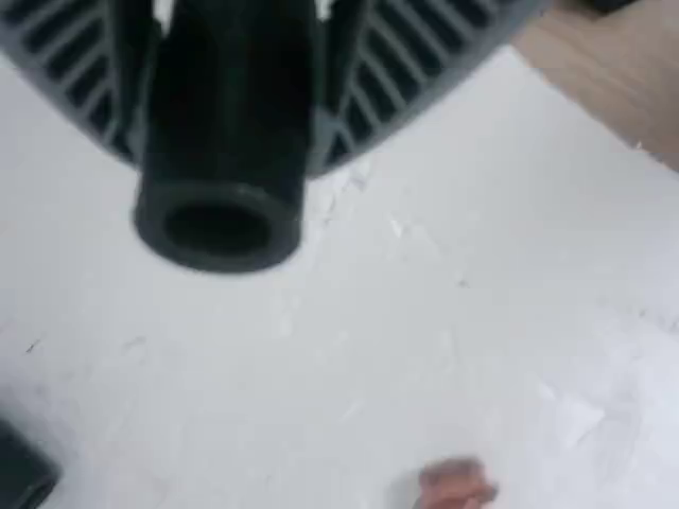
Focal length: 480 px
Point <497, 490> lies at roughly 265 millimetres from the camera.
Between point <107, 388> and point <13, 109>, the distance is 146 millimetres.
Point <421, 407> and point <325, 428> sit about 53 millimetres from each other.
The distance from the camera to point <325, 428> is 256 millimetres.
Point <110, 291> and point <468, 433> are 203 millimetres apart.
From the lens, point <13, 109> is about 236 millimetres away.
